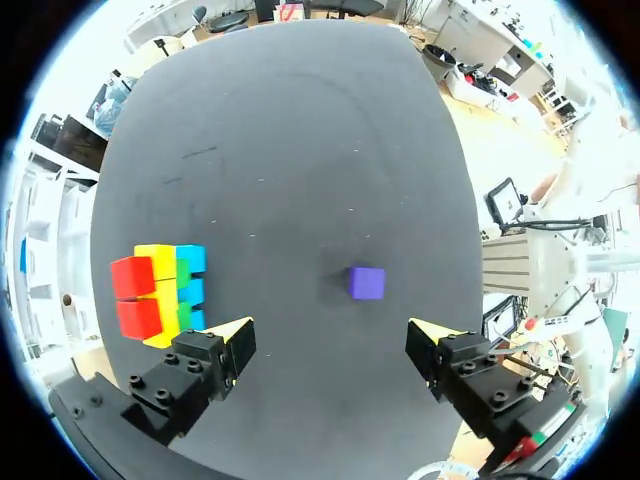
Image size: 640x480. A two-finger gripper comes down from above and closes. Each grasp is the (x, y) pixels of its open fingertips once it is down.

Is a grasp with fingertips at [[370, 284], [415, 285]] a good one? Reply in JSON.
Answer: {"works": false, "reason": "finger_hits_object"}

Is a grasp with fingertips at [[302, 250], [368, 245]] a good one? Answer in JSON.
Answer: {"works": false, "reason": "misses"}

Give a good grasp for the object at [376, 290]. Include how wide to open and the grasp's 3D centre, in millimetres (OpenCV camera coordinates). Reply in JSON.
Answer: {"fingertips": [[338, 280], [387, 281]], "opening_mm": 54, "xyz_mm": [36, 39, 220]}

